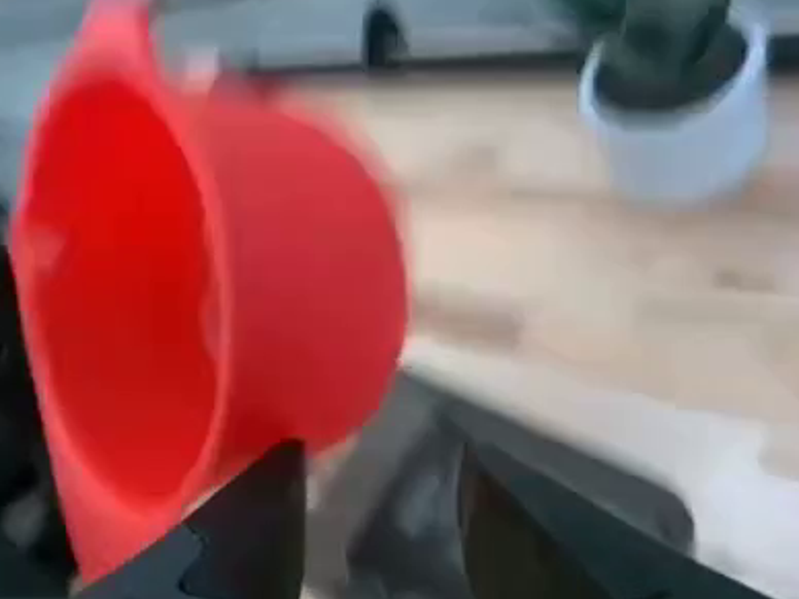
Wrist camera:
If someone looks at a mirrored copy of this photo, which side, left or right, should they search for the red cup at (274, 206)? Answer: right
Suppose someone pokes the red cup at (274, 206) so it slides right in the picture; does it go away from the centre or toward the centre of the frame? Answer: toward the centre
